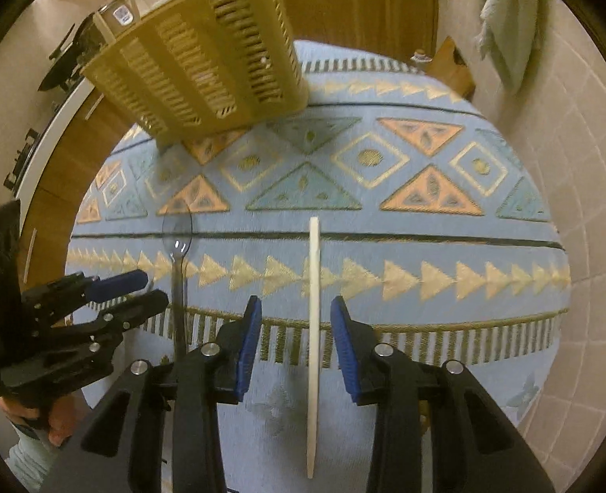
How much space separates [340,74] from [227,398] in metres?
0.289

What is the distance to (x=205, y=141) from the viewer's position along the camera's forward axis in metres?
0.221

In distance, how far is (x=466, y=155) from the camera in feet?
0.541

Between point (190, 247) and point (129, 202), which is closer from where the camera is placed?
point (190, 247)

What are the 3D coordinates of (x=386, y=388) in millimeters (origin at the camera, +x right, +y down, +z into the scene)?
(27, 45, 64)

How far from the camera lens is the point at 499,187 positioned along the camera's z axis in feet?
0.498

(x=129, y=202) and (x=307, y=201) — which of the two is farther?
(x=129, y=202)

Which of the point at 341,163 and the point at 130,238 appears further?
the point at 130,238

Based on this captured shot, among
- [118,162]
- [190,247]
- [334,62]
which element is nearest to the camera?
[190,247]

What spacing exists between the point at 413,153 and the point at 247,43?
0.157 m

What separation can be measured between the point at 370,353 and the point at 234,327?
0.056 meters

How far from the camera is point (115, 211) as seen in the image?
228 millimetres

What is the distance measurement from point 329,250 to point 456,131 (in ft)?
0.544

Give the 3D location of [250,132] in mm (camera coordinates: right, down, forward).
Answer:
(-50, -109, 211)

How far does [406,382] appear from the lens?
2.44 inches

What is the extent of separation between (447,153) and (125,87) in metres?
0.295

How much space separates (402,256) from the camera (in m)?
0.156

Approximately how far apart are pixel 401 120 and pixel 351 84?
6.9cm

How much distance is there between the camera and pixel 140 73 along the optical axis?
0.422ft

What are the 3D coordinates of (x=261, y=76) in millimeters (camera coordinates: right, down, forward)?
(-33, -141, 162)

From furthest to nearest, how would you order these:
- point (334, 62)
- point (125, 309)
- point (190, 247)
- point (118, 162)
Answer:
1. point (118, 162)
2. point (334, 62)
3. point (190, 247)
4. point (125, 309)

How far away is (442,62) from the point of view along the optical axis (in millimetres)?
573

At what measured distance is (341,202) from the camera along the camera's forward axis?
0.175 meters
